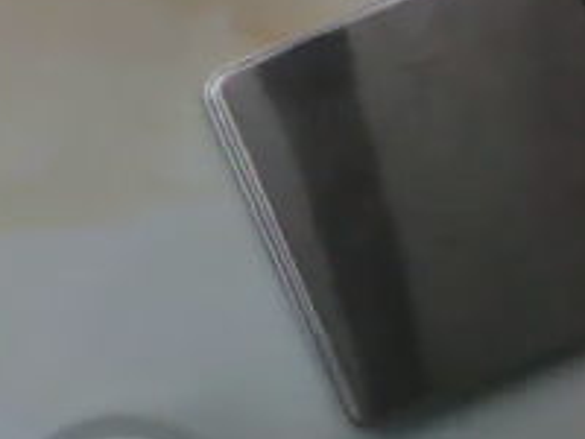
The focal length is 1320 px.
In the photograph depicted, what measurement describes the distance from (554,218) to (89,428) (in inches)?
5.38

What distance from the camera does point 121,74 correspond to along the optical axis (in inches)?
14.23

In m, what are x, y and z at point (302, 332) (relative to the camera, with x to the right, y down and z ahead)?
(0.003, 0.031, 0.365)

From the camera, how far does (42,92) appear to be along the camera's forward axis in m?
0.36

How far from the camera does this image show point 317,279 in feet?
1.16

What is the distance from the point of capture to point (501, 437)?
37.2cm

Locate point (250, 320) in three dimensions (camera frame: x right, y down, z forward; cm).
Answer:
(-1.2, 2.8, 36.4)

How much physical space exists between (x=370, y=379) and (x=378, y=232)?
0.04 metres

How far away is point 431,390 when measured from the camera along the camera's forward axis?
0.36m

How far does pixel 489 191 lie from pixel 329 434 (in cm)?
7.8

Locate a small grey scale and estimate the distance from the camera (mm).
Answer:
(487, 150), 361 mm

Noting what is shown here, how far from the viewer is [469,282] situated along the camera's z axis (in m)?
0.36

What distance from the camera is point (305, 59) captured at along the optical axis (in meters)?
0.35

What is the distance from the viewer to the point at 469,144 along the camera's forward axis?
36.0 cm

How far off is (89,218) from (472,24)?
114 mm
